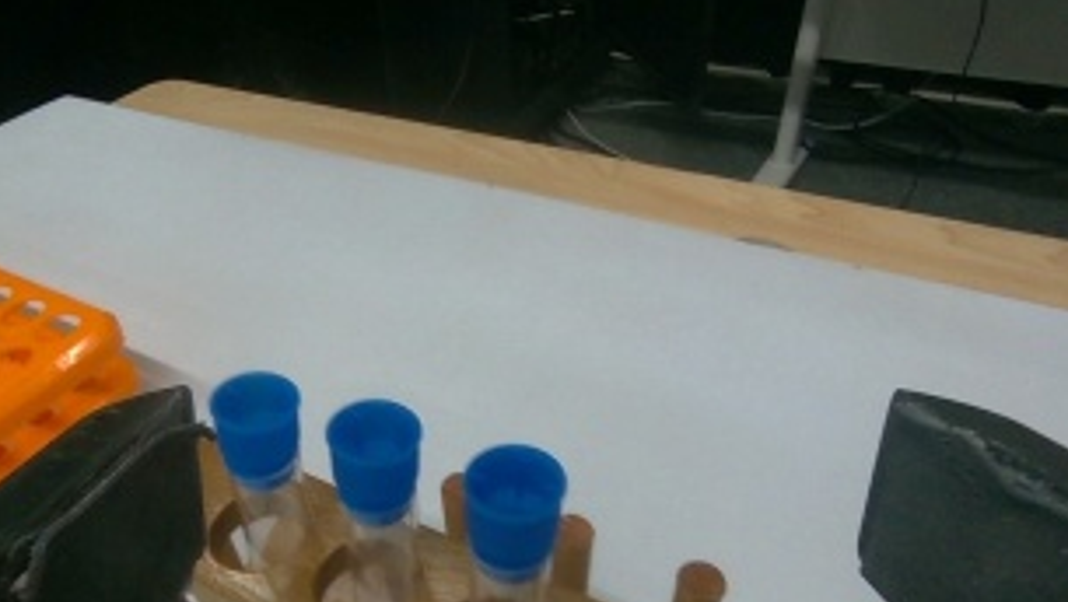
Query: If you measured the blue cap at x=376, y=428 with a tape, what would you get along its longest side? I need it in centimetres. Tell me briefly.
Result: Probably 2.2 centimetres.
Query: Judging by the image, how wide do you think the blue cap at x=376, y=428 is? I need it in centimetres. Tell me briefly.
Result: Maybe 1.4 centimetres.
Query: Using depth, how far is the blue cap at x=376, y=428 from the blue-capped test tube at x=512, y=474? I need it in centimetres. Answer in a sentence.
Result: They're about 2.6 centimetres apart.
